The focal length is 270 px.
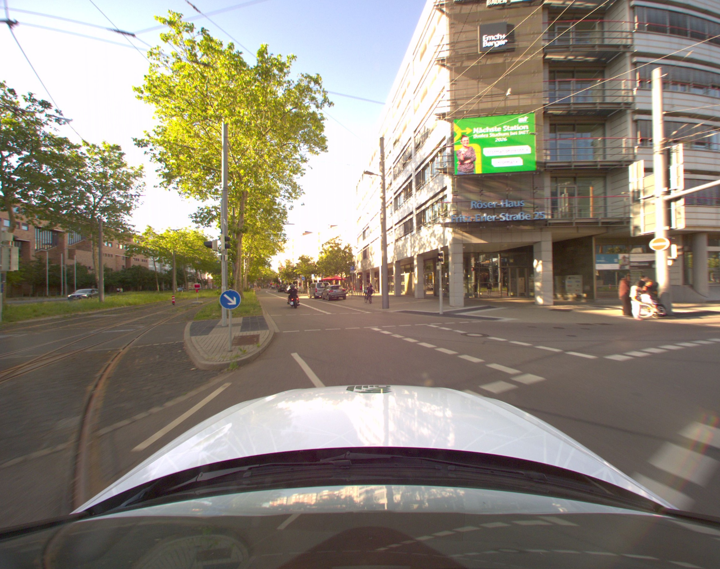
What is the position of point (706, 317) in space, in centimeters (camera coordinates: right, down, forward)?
(1263, 126, 998)

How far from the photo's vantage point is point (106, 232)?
24.3 metres

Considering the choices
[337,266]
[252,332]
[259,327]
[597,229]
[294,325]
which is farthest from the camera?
[337,266]

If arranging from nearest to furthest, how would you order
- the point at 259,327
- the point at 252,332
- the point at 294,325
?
the point at 252,332, the point at 259,327, the point at 294,325

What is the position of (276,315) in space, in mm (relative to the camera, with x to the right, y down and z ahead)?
(-3679, 1332, 11241)

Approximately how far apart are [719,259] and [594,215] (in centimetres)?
1092

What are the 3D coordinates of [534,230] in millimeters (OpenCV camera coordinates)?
(10228, -3122, 16292)

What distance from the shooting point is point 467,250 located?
23273 mm

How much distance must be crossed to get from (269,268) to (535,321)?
70456mm

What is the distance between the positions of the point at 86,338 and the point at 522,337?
457 inches

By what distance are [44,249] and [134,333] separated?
92.1 meters

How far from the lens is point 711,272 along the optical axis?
17807mm

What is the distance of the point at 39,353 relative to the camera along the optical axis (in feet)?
19.1

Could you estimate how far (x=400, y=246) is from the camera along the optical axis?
2640 centimetres

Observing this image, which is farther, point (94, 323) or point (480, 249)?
point (480, 249)

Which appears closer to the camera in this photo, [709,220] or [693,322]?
[693,322]

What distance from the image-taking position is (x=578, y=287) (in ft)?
60.5

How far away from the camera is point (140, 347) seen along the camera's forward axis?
623cm

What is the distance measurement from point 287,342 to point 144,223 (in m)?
47.9

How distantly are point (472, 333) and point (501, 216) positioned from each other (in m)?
11.1

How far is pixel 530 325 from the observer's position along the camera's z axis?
858 cm

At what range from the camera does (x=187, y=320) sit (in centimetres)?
1067
